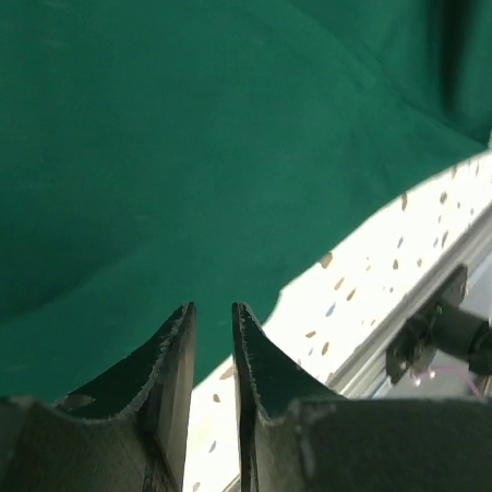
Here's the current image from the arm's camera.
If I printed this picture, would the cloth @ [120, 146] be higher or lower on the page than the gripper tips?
higher

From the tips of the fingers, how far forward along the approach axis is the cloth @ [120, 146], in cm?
8.4

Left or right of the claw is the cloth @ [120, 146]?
left

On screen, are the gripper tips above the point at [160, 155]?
no

